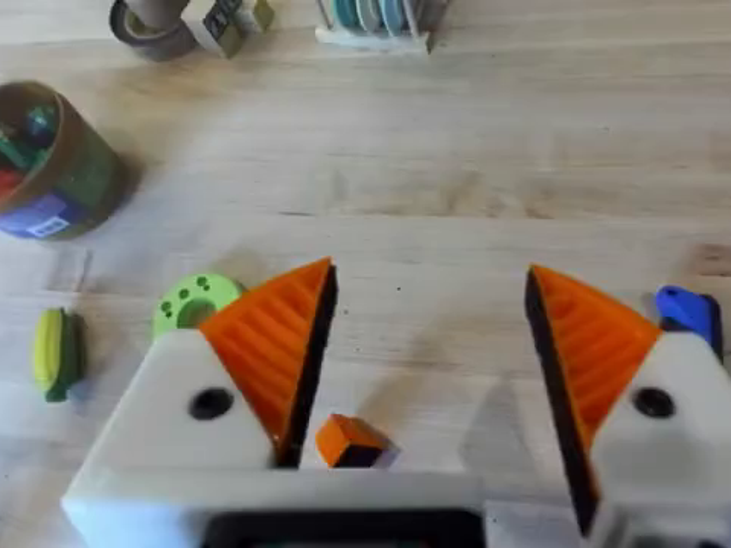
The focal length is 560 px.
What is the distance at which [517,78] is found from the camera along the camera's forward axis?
51.8 centimetres

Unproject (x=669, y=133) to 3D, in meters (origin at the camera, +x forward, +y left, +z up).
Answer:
(0.455, -0.261, 0.121)

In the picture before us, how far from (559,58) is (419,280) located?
0.255 metres

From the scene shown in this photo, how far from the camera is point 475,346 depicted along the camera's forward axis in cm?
44.1

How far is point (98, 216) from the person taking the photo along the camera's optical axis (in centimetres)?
58.7

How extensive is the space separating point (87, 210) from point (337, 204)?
0.809 ft

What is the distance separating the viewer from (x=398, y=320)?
46.9 centimetres

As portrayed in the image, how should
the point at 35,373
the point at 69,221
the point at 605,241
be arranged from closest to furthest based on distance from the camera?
the point at 605,241
the point at 35,373
the point at 69,221

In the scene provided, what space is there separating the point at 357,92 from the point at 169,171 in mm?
211

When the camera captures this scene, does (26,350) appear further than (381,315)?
Yes

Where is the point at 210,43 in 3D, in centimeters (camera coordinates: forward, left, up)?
(61.9, 16.6, 25.1)

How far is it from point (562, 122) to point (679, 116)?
0.324 feet

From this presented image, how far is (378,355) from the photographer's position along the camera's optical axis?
46.3 cm

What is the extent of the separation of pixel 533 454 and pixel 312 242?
0.864 ft

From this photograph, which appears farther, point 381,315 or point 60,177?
point 60,177

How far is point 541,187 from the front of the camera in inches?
18.59

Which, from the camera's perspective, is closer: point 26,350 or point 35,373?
point 35,373

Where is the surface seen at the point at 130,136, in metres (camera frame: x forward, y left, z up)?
(0.634, 0.255, 0.151)

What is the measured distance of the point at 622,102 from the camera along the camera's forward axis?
477mm

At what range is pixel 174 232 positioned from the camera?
1.868ft

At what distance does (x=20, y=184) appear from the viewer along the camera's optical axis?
1.657ft

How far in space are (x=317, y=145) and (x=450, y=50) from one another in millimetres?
164

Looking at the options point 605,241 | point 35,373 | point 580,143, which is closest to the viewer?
point 605,241
